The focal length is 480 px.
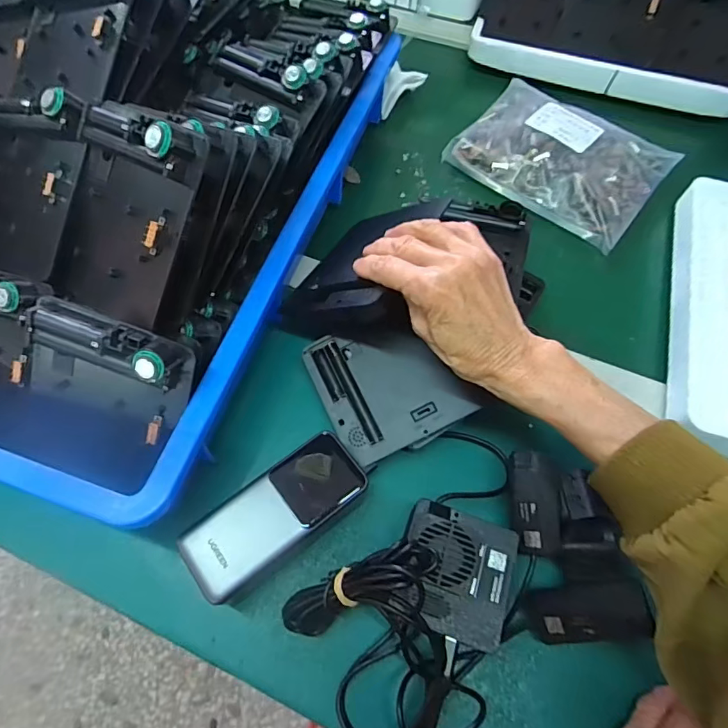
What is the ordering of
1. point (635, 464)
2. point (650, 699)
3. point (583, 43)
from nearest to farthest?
point (635, 464) → point (650, 699) → point (583, 43)

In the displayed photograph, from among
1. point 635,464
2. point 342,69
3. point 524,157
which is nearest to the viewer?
point 635,464

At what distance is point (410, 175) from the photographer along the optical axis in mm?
545

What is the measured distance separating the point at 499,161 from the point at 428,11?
305 millimetres

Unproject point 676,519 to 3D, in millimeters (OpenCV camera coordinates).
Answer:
(155, 78, 249)

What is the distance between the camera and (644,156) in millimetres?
569

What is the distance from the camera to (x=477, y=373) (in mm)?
313

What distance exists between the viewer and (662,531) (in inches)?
10.05

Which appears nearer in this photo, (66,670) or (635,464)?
(635,464)

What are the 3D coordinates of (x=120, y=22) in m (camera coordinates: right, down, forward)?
(-0.189, -0.264, 0.362)

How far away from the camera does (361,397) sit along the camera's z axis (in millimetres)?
389

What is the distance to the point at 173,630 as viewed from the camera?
13.59 inches

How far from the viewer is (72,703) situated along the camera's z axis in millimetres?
928

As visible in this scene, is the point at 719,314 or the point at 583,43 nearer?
the point at 719,314

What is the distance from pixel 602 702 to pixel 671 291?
36.2 cm

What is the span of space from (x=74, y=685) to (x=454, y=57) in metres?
1.295

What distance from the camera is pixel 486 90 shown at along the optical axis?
646 millimetres

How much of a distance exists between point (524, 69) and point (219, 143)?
0.481m

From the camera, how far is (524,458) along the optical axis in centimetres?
34.8

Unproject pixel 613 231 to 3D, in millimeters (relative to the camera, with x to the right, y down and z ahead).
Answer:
(250, -135, 500)

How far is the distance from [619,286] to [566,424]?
0.343 metres

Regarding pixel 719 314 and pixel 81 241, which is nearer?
pixel 81 241

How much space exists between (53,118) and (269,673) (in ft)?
1.338
